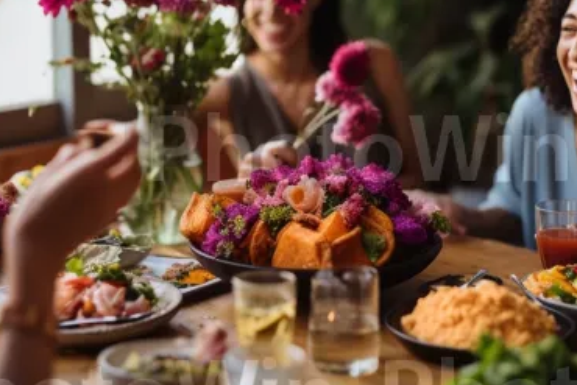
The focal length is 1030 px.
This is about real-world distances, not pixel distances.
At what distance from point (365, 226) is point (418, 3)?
8.57ft

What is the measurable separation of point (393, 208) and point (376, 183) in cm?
5

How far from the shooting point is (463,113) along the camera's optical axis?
4173 mm

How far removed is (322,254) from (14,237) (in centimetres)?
54

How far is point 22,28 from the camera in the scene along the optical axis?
10.6 ft

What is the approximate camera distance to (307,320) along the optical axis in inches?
64.9

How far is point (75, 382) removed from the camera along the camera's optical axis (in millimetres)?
1422

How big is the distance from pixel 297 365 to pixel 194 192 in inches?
36.8

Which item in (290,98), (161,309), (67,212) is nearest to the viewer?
(67,212)

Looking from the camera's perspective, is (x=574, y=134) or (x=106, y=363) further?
(x=574, y=134)

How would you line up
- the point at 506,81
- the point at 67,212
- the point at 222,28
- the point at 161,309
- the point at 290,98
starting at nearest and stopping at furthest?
the point at 67,212, the point at 161,309, the point at 222,28, the point at 290,98, the point at 506,81

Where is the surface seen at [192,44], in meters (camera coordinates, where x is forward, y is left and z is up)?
(2.03, 0.19, 0.29)

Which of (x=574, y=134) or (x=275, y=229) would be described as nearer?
(x=275, y=229)

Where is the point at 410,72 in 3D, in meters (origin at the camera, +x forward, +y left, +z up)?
(4.60, -0.55, 0.54)

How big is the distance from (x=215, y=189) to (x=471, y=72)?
2.58 metres

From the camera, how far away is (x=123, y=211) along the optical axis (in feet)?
6.85

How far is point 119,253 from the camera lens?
74.6 inches

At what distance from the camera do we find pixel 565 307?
1573mm

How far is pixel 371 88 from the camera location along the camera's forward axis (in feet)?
9.83

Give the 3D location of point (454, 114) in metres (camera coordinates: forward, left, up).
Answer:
(4.26, -0.70, 0.33)

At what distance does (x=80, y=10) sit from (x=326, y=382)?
942 mm

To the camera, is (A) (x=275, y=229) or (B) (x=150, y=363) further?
(A) (x=275, y=229)

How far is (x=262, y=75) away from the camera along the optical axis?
298cm
